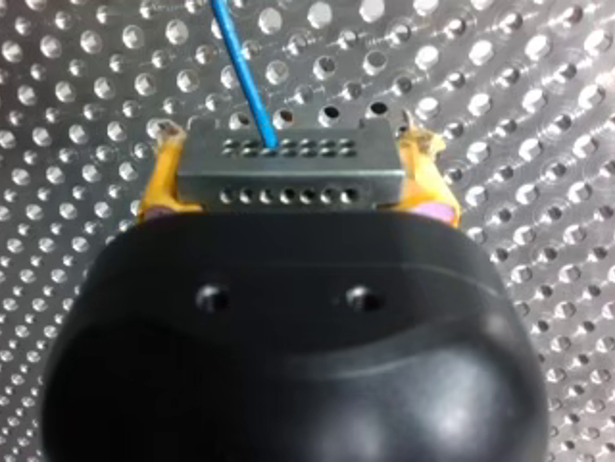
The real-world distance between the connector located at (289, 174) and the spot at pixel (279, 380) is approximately 5.9cm.
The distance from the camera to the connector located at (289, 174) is 11.9cm.
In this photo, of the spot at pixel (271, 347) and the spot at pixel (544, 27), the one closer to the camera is the spot at pixel (271, 347).
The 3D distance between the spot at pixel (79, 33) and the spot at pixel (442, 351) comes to 23.0cm.
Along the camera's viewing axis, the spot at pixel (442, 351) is 7.3cm out.
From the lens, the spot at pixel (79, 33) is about 24.5cm away.
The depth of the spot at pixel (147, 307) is 7.6cm.
